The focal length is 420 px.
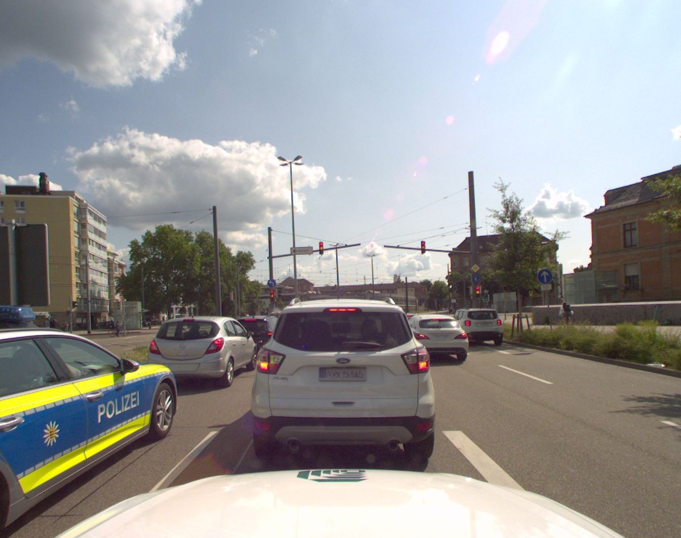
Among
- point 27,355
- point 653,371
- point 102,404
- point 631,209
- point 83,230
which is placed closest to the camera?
point 27,355

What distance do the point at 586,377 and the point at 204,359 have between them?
8285mm

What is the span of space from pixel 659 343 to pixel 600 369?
2328mm

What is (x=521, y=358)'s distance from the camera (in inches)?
512

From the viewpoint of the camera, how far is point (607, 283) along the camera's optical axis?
123 feet

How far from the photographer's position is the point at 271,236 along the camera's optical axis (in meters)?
28.2

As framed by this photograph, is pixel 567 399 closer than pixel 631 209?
Yes

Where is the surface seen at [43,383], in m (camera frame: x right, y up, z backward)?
(-2.41, -0.91, -3.22)

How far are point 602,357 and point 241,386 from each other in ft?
33.5

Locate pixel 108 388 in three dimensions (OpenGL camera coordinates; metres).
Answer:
(-2.18, -1.11, -3.75)

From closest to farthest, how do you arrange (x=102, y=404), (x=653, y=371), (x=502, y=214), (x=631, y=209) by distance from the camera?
(x=102, y=404) < (x=653, y=371) < (x=502, y=214) < (x=631, y=209)

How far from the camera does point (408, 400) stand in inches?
142

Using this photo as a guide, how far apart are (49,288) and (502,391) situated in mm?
8965

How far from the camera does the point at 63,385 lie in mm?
3212

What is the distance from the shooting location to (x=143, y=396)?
14.3ft

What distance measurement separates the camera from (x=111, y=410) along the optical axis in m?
3.66

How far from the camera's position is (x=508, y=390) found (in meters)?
7.91

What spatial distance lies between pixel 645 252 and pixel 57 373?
50644 millimetres

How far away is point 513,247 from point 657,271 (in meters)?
30.7

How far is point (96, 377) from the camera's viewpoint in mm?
3687

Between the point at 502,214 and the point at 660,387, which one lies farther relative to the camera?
the point at 502,214

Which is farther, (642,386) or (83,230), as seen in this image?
(83,230)

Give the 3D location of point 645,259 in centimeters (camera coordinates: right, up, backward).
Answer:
(2964, 79, -4229)
